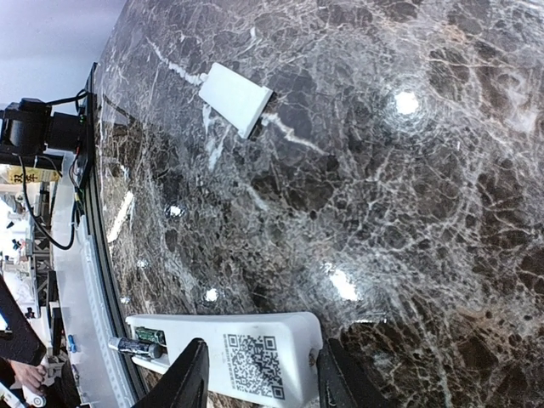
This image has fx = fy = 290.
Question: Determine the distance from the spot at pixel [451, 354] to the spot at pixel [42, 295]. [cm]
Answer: 351.0 centimeters

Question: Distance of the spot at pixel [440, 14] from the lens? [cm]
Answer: 7.5 centimeters

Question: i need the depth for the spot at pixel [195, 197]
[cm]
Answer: 16.6 centimeters

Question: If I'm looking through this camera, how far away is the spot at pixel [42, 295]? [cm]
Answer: 241.2 centimeters

